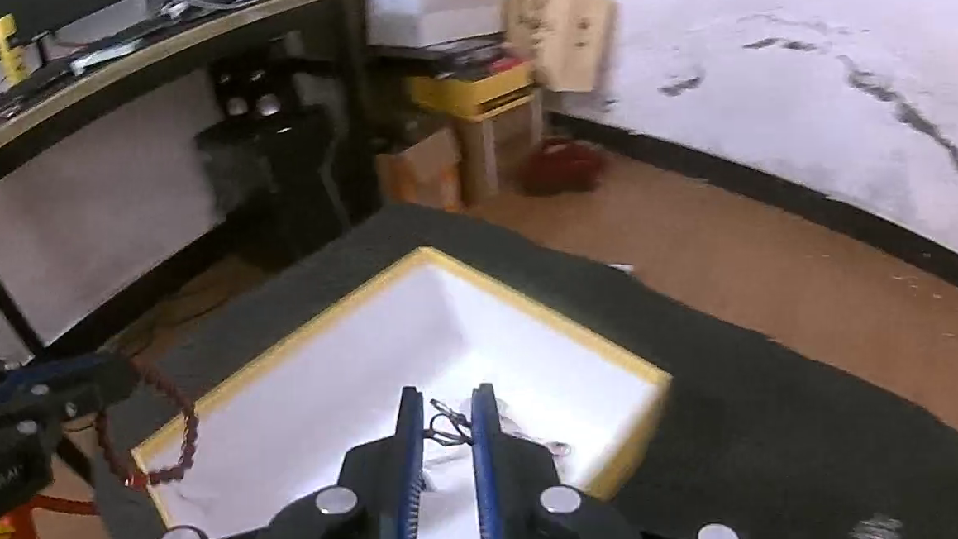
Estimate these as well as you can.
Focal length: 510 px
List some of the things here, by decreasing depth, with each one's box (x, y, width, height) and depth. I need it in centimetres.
brown cardboard box: [454, 88, 89, 117]; 143.1 cm
brown cardboard box: [375, 127, 87, 85]; 127.5 cm

